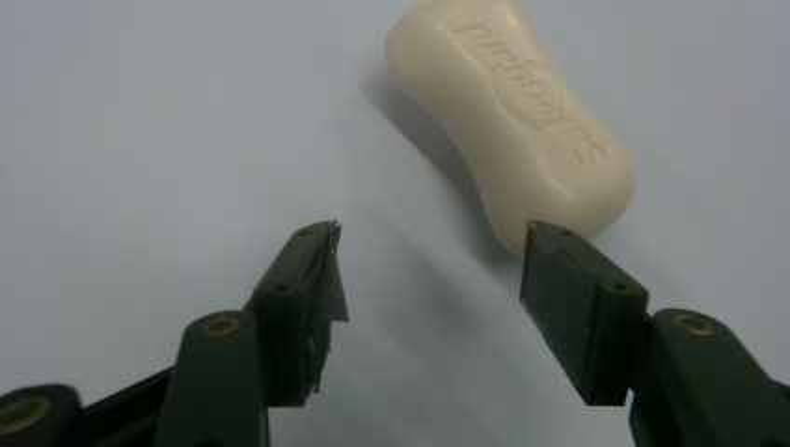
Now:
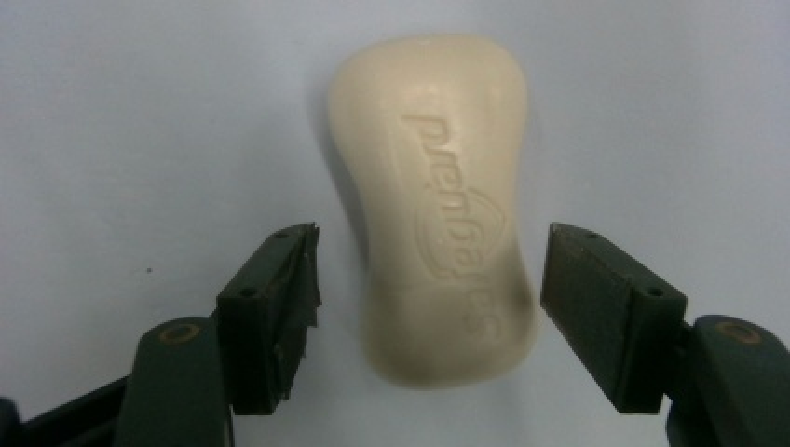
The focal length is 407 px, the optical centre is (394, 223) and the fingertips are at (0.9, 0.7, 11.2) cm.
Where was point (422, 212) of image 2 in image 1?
[500, 86]
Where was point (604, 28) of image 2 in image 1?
out of view
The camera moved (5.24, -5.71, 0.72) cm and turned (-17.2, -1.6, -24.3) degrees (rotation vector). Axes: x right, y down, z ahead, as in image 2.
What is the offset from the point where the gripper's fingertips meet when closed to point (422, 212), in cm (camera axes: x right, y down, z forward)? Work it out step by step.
Same point in image 1: (500, 86)
Lens distortion: small
With the camera's turn undone = (500, 86) rotated by (17.2, 1.6, 24.3) degrees = (611, 4)
Parallax in y = 4 - 212 = -208 px
Pixels from centre = 4 - 223 = -219 px
Depth = (focal length * move down - pixels from centre * move ahead) / parallax = (407 * (-5.71) - (-219) * 0.72) / (-208) = (-2323.97 - (-157.68)) / (-208) = -2166.29 / (-208) = 10.4 cm
Right of the camera = (x - centre x) * depth / focal length = (422 - 394) * 10.4 / 407 = 0.7 cm
Down from the camera = (y - centre y) * depth / focal length = (212 - 223) * 10.4 / 407 = -0.3 cm
From the fingertips = (right, down, depth) - fingertips = (0.7, -0.3, 10.4) - (0.9, 0.7, 11.2) = (-0.2, -1.0, -0.8) cm
Would the fingertips close on that exact spot? maybe
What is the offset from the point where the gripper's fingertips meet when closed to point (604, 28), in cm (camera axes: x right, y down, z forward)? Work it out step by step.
Same point in image 1: out of view, so can't triangulate
Estimated depth ≈ 13.1 cm
Right of the camera = (x - centre x) * depth / focal length = (604 - 394) * 13.1 / 407 = 6.8 cm
Down from the camera = (y - centre y) * depth / focal length = (28 - 223) * 13.1 / 407 = -6.3 cm
From the fingertips = (right, down, depth) - fingertips = (6.8, -6.3, 13.1) - (0.9, 0.7, 11.2) = (5.9, -7.0, 1.9) cm
Would the fingertips close on that exact spot? no
